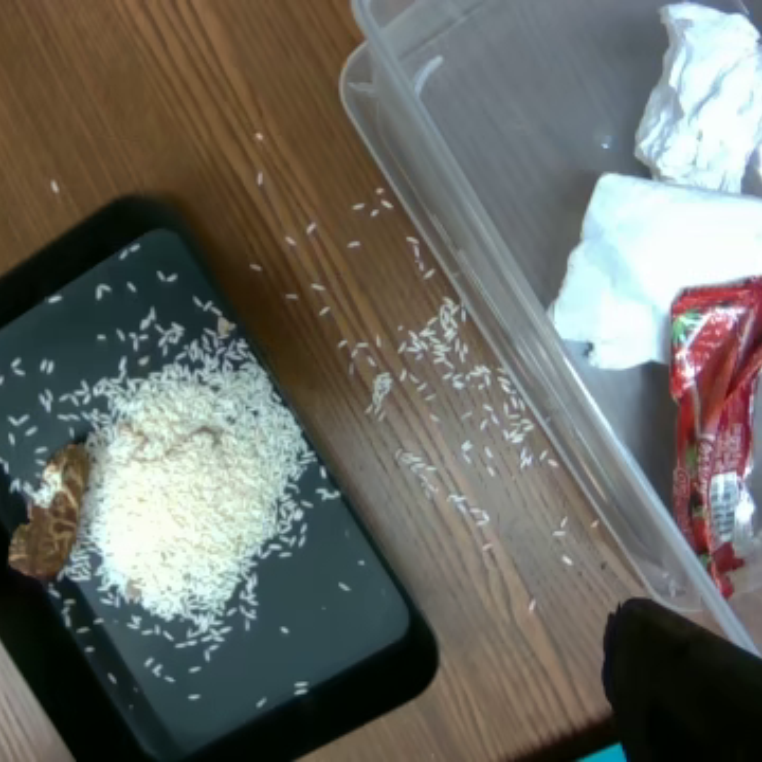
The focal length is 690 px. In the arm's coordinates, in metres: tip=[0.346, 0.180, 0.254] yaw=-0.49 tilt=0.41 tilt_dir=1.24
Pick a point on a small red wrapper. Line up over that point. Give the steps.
Small red wrapper: at (733, 320)
Where the gripper would land: (315, 422)
Offset right in the picture ≈ 0.182 m
Offset up in the picture ≈ 0.053 m
Picture right, in the arm's axes = (cos(yaw), sin(yaw)) = (cos(-0.49), sin(-0.49)) = (0.882, -0.471)
Picture up, in the arm's axes = (-sin(yaw), cos(yaw)) = (0.471, 0.882)
Move = offset right × picture right + offset up × picture up = 0.182 × (0.882, -0.471) + 0.053 × (0.471, 0.882) = (0.185, -0.039) m
Goal = tip + move = (0.346, 0.180) + (0.185, -0.039) = (0.531, 0.141) m
Distance to move = √(0.185² + (-0.039)²) = 0.189 m
Lined up before moving (within 0.02 m)? 0.189 ≥ 0.02, so no
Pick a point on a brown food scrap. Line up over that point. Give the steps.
Brown food scrap: at (41, 540)
Where the gripper would land: (315, 422)
Offset right in the picture ≈ -0.137 m
Offset up in the picture ≈ -0.060 m
Picture right, in the arm's axes = (cos(yaw), sin(yaw)) = (cos(-0.49), sin(-0.49)) = (0.882, -0.471)
Picture up, in the arm's axes = (-sin(yaw), cos(yaw)) = (0.471, 0.882)
Move = offset right × picture right + offset up × picture up = -0.137 × (0.882, -0.471) + (-0.060) × (0.471, 0.882) = (-0.149, 0.012) m
Goal = tip + move = (0.346, 0.180) + (-0.149, 0.012) = (0.197, 0.192) m
Distance to move = √((-0.149)² + 0.012²) = 0.149 m
Lined up before moving (within 0.02 m)? 0.149 ≥ 0.02, so no
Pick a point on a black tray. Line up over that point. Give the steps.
Black tray: at (352, 646)
Where the gripper would land: (315, 422)
Offset right in the picture ≈ 0.021 m
Offset up in the picture ≈ -0.118 m
Picture right, in the arm's axes = (cos(yaw), sin(yaw)) = (cos(-0.49), sin(-0.49)) = (0.882, -0.471)
Picture up, in the arm's axes = (-sin(yaw), cos(yaw)) = (0.471, 0.882)
Move = offset right × picture right + offset up × picture up = 0.021 × (0.882, -0.471) + (-0.118) × (0.471, 0.882) = (-0.037, -0.114) m
Goal = tip + move = (0.346, 0.180) + (-0.037, -0.114) = (0.309, 0.066) m
Distance to move = √((-0.037)² + (-0.114)²) = 0.120 m
Lined up before moving (within 0.02 m)? 0.120 ≥ 0.02, so no
